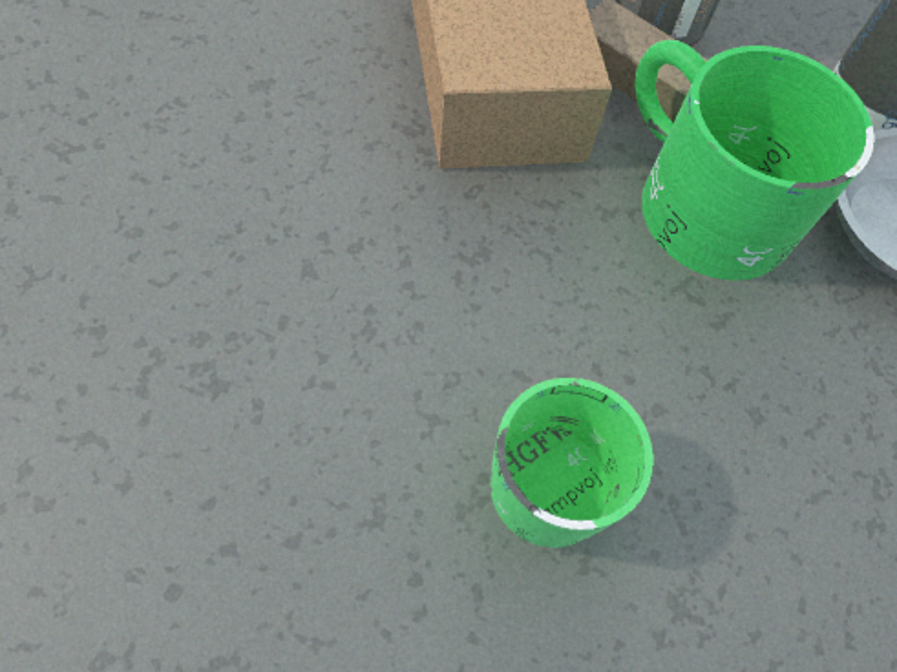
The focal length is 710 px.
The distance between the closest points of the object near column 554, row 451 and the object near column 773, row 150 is 100mm.
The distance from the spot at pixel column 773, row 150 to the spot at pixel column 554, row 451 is 190mm.
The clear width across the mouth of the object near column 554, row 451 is 48mm.
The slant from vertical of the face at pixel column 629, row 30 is 90 degrees.
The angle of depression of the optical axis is 62 degrees.
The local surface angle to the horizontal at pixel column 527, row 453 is 0 degrees.
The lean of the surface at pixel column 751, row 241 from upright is 0 degrees.
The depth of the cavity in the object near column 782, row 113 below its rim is 62mm.
